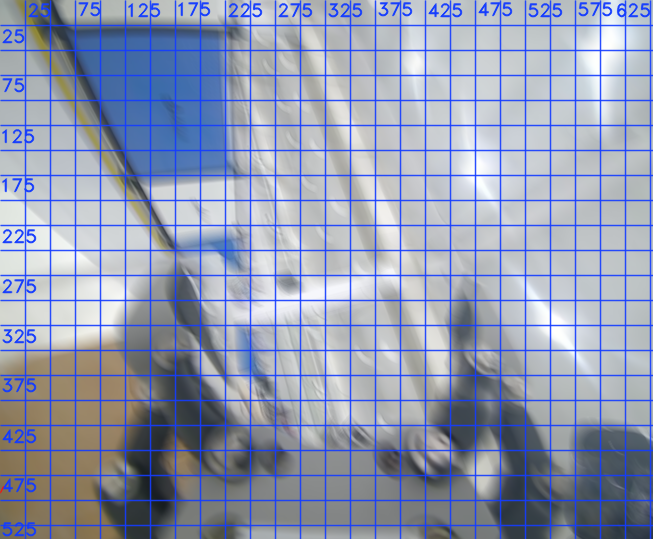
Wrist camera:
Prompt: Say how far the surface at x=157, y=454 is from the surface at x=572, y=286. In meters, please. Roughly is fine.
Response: It comes to 5.1 m.

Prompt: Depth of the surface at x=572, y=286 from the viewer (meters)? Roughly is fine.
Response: Depth: 3.7 m.

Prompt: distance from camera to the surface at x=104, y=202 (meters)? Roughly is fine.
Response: Maybe 2.2 m.

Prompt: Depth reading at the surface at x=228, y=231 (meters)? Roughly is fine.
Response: 4.1 m.

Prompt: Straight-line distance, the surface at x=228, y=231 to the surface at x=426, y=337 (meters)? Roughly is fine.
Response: Looks like 4.1 m.

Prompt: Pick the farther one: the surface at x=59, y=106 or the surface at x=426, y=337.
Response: the surface at x=426, y=337

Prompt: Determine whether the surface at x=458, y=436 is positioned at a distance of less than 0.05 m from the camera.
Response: No

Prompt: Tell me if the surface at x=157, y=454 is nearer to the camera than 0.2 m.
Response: Yes

